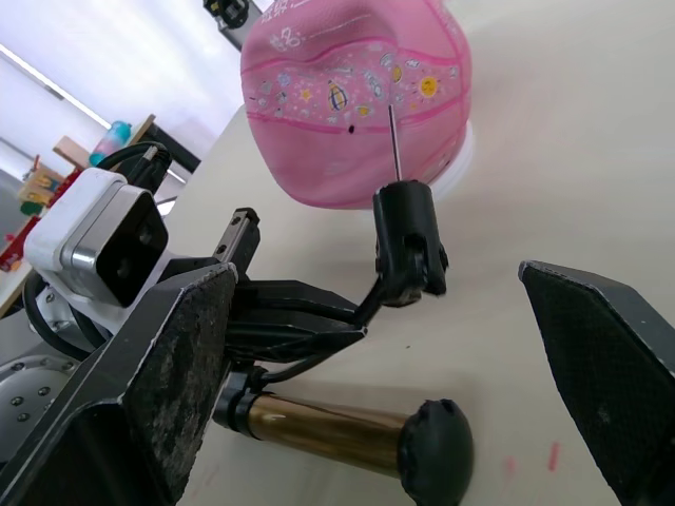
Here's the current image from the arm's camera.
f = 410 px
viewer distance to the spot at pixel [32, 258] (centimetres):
14.8
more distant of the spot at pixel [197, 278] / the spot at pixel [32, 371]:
spot at pixel [32, 371]
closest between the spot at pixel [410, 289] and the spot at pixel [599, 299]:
spot at pixel [599, 299]
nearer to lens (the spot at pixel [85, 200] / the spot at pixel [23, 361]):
spot at pixel [85, 200]
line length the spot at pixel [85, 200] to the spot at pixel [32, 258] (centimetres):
2.8
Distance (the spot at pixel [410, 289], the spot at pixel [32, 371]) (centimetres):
20.6
